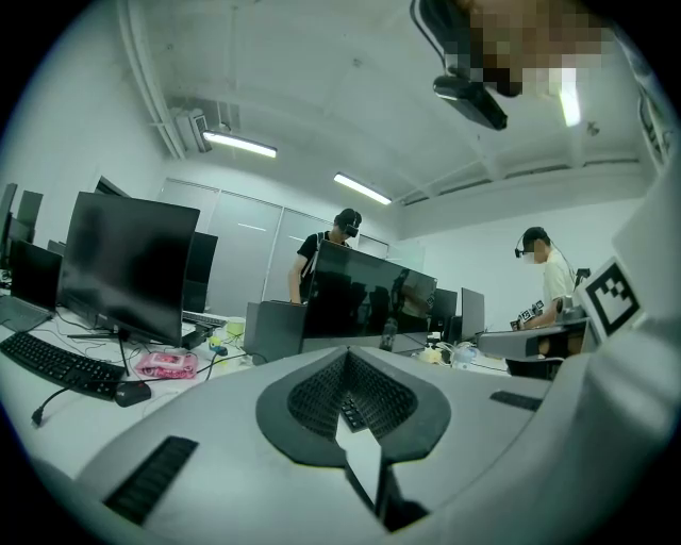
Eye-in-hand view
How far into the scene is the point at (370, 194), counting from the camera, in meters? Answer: 2.811 meters
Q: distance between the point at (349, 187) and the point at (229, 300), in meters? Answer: 3.414 meters
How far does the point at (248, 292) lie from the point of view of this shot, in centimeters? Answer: 259.0 centimeters
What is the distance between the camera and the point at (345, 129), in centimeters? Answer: 220.2 centimeters
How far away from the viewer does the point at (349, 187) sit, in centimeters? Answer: 348.2 centimeters
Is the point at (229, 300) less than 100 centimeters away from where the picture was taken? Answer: no
